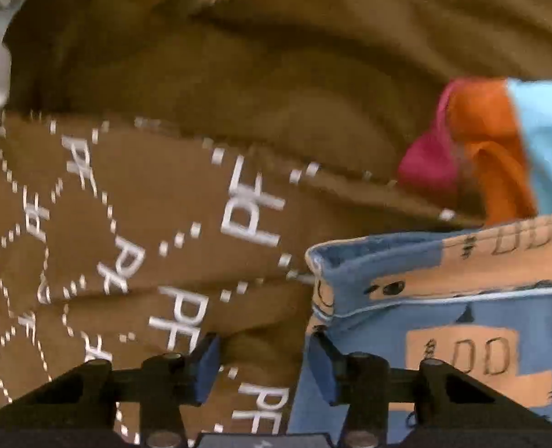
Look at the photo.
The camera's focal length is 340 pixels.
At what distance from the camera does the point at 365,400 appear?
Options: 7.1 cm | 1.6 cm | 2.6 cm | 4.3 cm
7.1 cm
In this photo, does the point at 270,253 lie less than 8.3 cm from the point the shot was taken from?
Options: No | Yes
No
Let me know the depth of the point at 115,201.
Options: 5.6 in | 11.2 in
5.6 in
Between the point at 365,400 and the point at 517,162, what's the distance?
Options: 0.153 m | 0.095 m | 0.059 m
0.095 m
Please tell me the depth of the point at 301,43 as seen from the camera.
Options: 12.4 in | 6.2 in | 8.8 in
6.2 in
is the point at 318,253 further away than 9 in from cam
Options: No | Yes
No
